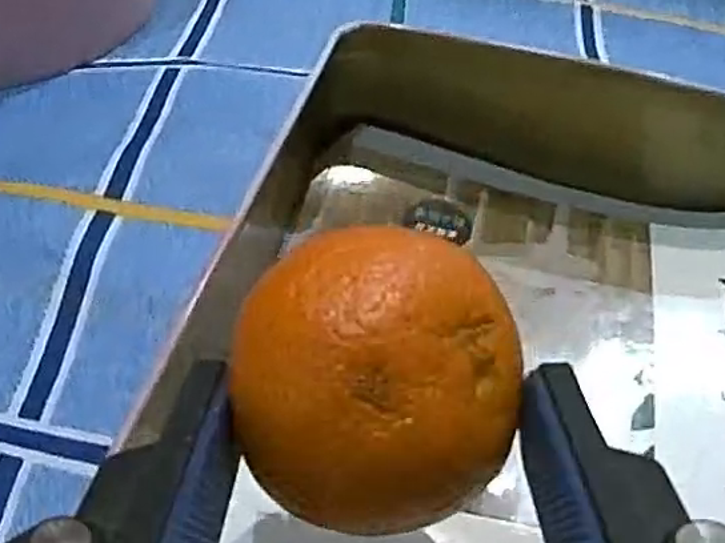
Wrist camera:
the small fruit at (377, 353) breadth	4.0 centimeters.
the small fruit at (377, 353) z-depth	10.2 centimeters.
